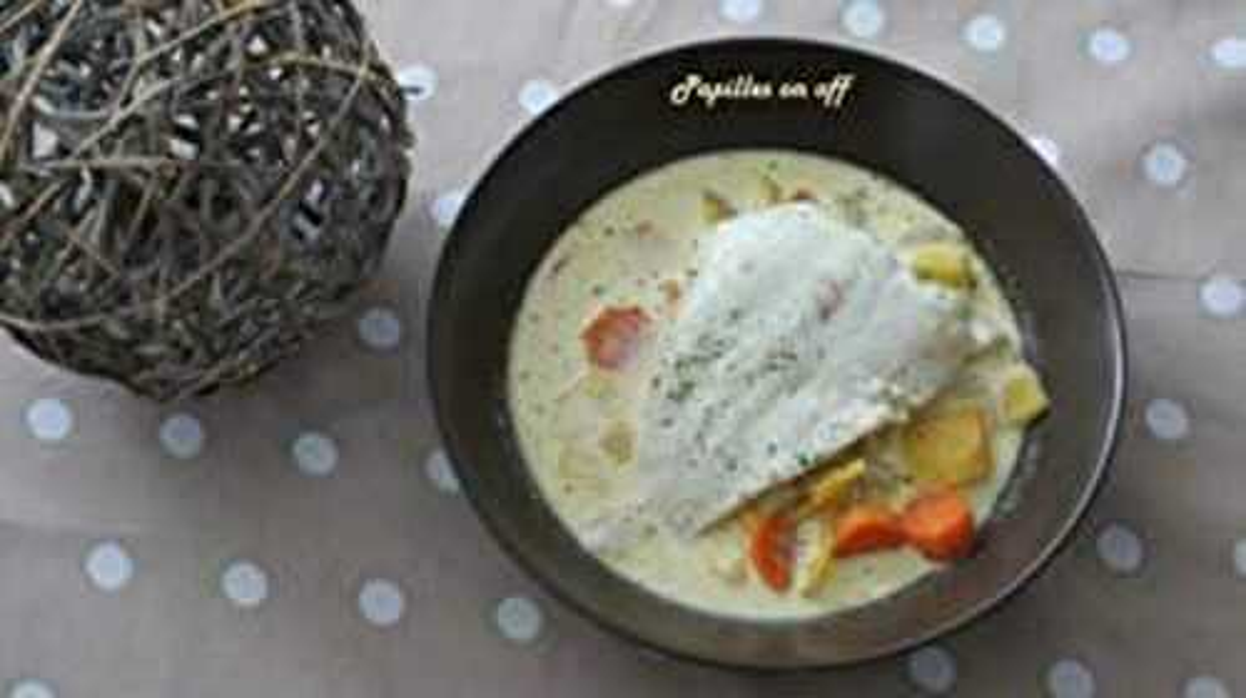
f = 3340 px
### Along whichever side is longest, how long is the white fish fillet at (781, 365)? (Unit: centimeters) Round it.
about 13cm

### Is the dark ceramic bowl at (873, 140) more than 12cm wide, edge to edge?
yes

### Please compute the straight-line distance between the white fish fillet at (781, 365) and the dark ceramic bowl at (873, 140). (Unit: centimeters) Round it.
about 9cm

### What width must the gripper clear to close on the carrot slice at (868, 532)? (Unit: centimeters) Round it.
about 2cm

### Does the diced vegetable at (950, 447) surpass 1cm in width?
yes

